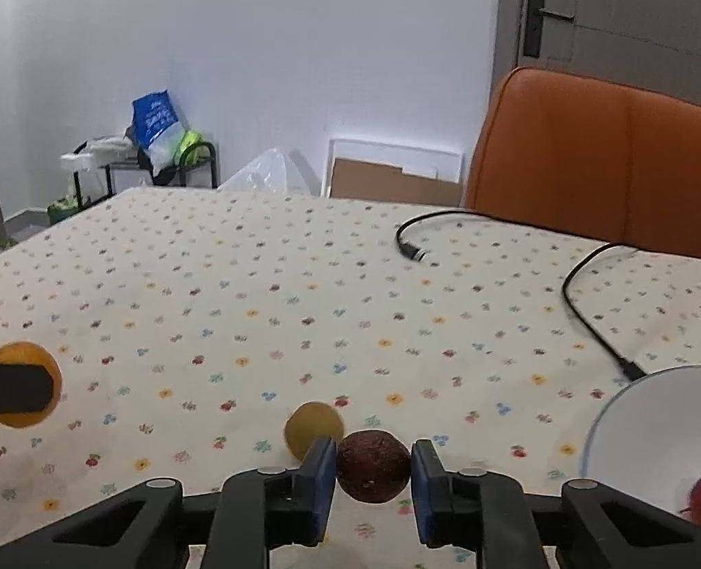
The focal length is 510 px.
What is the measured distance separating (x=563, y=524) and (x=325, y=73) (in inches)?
67.37

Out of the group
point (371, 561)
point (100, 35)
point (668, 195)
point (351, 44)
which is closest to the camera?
point (371, 561)

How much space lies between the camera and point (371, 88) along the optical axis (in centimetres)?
159.2

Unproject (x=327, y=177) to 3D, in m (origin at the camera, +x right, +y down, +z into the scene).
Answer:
(-0.080, -0.366, 1.716)

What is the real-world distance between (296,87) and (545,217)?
4.434 feet

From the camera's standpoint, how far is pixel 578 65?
52.38 inches

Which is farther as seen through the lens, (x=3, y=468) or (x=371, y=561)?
(x=3, y=468)

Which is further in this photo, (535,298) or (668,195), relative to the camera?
(668,195)

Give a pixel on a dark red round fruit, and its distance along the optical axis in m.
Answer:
(373,464), 0.120 m

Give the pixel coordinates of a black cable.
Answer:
(580, 316)

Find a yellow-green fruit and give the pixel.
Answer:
(310, 425)

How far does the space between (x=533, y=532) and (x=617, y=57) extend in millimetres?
1605

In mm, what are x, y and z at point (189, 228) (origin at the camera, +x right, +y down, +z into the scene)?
(-145, -52, 444)

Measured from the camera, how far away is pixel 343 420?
229 mm

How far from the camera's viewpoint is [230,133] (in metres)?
1.81

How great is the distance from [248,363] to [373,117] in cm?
149.1

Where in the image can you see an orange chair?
[623, 169]

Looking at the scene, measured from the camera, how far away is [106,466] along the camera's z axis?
0.20 m

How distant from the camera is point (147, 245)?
0.41 m

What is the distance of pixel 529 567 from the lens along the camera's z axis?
0.193ft

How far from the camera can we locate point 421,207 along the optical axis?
479 mm
